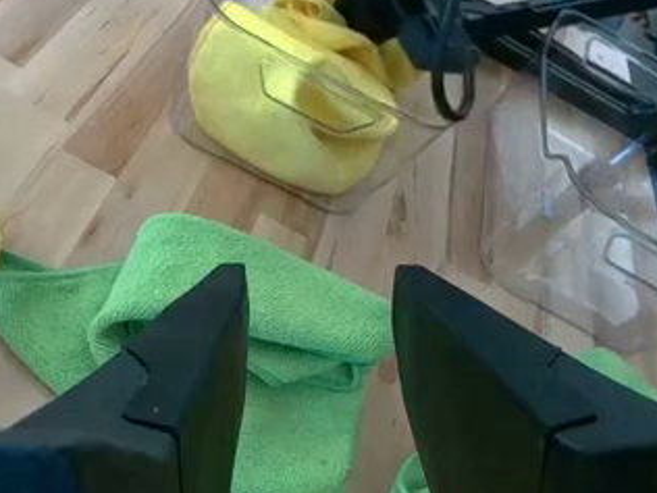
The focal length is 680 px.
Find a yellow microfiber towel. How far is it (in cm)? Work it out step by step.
Position in the image: (292, 80)
Endpoints: (234, 152), (352, 30)
Size in the image = √((352 − 234)² + (152 − 30)²) = 170 px
Real size ≈ 10.9 cm
Distance from the camera = focal length × real size ÷ size in the image = 680 × 10.9 ÷ 170 = 43.6 cm
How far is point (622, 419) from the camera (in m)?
0.06
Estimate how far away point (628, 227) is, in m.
0.43
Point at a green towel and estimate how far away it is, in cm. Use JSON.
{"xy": [61, 313], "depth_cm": 33.6}
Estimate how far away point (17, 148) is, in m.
0.39
